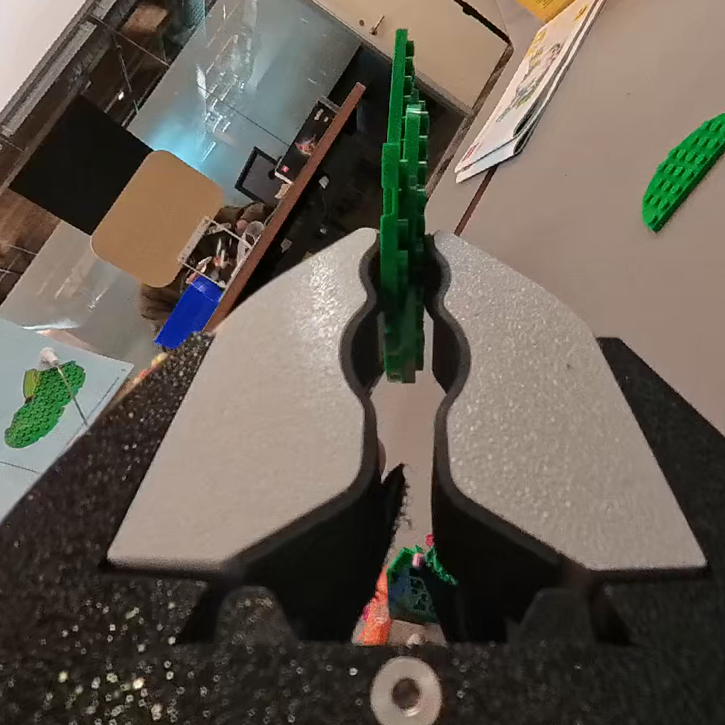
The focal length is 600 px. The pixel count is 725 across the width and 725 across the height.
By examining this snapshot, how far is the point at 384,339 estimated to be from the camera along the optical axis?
0.423 ft

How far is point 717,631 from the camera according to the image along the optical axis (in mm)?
60

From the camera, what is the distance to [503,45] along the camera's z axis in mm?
4161

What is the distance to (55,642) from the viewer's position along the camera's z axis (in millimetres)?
63

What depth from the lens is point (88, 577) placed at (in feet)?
0.222

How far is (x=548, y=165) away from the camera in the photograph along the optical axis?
40.6 centimetres

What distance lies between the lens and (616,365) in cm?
8.8

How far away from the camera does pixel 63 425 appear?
0.425 meters

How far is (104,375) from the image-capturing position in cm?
45.4
